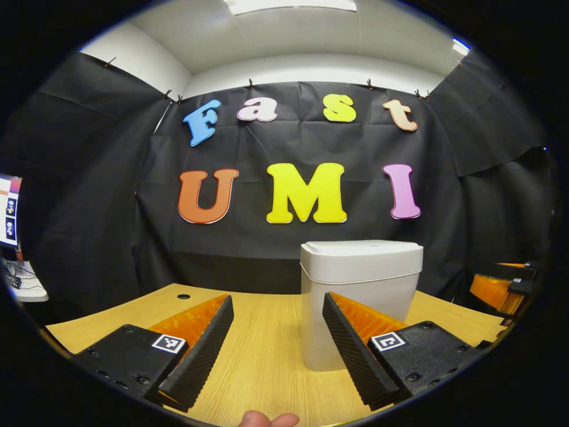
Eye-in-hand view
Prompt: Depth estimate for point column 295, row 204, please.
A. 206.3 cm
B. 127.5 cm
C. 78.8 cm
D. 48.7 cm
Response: C

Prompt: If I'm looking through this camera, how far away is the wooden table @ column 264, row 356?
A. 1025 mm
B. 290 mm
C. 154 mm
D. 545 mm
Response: B

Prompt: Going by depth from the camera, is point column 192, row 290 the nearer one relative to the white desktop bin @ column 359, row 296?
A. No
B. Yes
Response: A

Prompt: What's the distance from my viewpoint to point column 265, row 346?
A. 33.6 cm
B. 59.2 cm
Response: A

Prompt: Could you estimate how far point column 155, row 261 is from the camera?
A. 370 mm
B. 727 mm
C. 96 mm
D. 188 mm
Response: B

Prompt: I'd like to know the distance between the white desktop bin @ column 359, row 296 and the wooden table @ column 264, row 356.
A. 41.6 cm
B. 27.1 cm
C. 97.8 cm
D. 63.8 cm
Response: B

